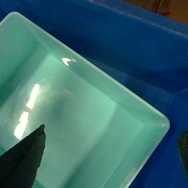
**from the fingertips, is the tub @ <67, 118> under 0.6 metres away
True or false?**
true

